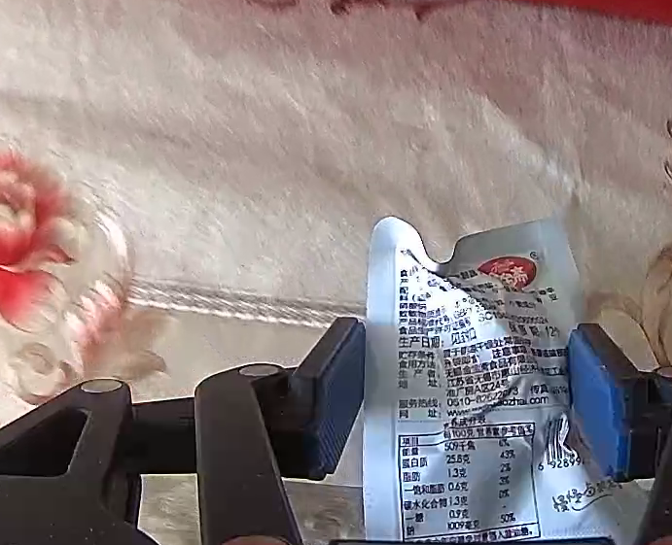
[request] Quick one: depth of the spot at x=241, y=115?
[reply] About 20.5 cm
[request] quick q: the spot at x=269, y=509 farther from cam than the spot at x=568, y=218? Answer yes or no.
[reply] No
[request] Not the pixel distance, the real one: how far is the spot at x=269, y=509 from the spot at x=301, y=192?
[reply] About 13.2 cm
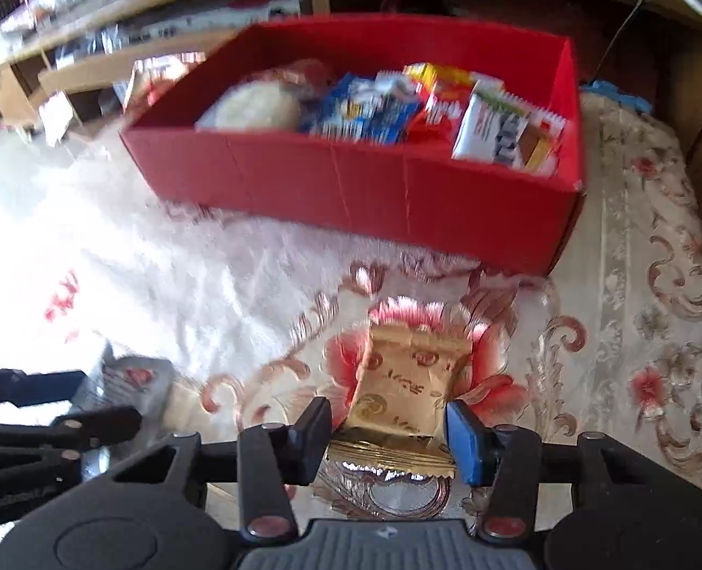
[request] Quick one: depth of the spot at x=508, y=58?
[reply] About 26.3 cm
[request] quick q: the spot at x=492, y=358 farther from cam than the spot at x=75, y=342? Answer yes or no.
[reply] No
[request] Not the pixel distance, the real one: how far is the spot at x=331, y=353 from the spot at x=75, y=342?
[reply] About 18.2 cm
